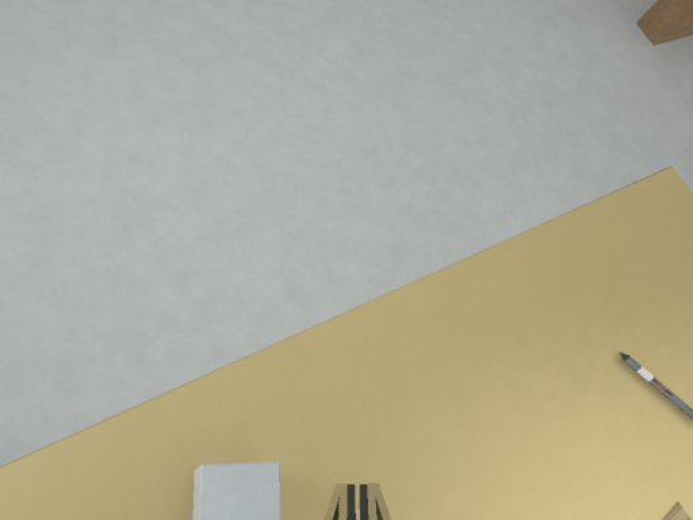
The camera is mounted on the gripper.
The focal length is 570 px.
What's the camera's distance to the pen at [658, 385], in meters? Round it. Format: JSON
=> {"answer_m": 0.57}
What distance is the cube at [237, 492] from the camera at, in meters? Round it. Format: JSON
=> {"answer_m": 0.37}
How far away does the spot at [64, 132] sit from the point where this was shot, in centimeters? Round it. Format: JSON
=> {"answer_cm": 147}
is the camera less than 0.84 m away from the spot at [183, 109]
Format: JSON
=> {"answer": false}
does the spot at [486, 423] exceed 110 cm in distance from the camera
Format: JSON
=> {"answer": false}
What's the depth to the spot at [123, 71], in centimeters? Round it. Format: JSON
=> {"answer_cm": 160}
